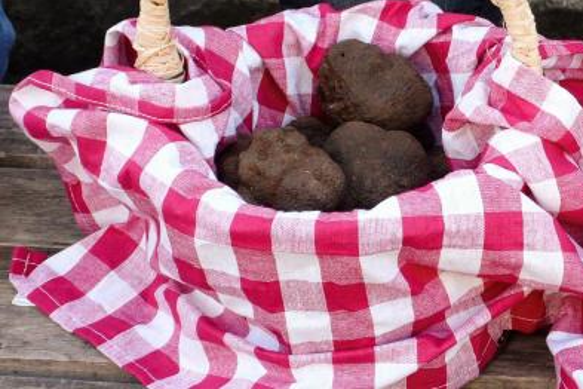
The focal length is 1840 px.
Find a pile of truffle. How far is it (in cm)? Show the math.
Location: (344, 138)
Edge pixels: (238, 192), (430, 97)
Apparent size = sqrt((430 - 238)^2 + (192 - 97)^2) = 214 px
Actual size: about 16.4 cm
Depth = focal length * actual size / apparent size = 1840 * 16.4 / 214 = 141.0 cm
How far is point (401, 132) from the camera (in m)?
1.422
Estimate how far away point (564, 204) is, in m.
1.347
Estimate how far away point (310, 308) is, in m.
1.310
